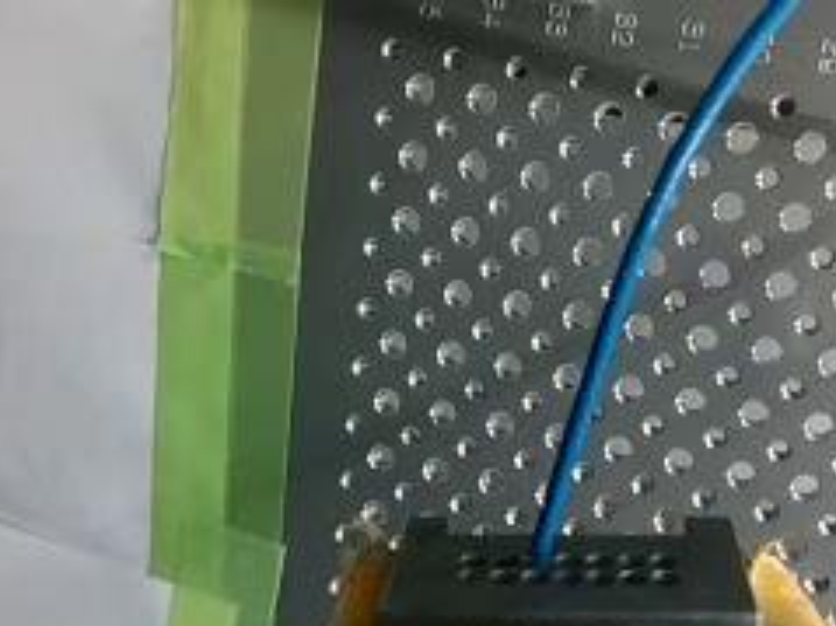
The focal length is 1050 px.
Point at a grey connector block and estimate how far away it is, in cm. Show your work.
Position in the image: (568, 582)
Edge pixels: (379, 608), (753, 608)
Size in pixels = 753 - 379 = 374 px
Actual size ≈ 4.4 cm
Distance from the camera = focal length · actual size / size in pixels = 1050 · 4.4 / 374 = 12.4 cm
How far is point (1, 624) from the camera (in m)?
0.419
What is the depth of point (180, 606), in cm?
39.3
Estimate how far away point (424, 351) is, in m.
0.348
